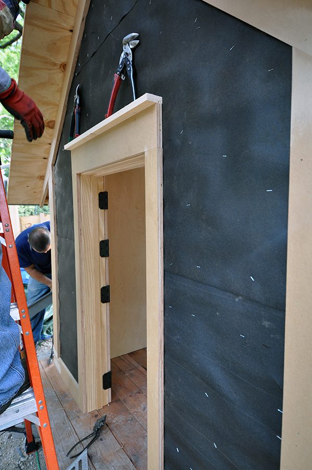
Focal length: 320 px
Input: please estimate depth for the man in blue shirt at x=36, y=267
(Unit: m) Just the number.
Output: 3.64
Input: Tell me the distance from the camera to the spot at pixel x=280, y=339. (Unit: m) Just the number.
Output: 1.25
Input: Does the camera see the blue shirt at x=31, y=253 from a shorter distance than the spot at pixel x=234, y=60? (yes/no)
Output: no
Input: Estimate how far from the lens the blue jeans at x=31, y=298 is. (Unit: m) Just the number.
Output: 3.83
